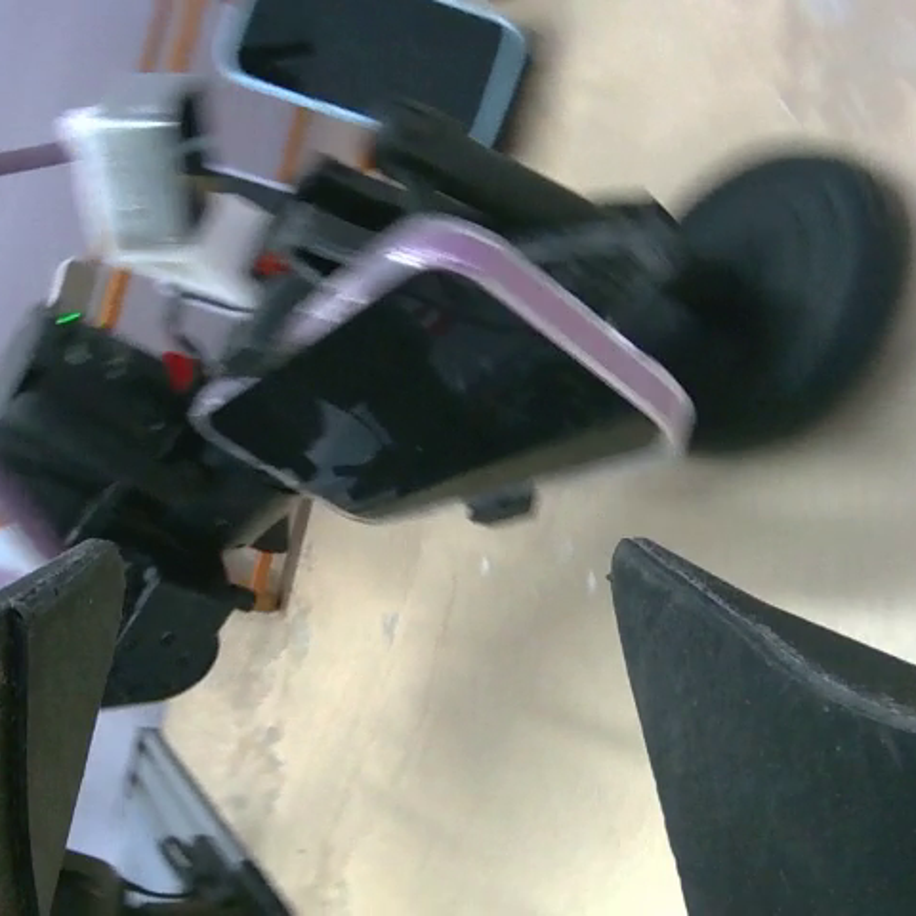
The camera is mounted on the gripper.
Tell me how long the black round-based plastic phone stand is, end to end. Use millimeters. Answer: About 90 mm
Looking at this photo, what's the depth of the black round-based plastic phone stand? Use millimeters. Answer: About 265 mm
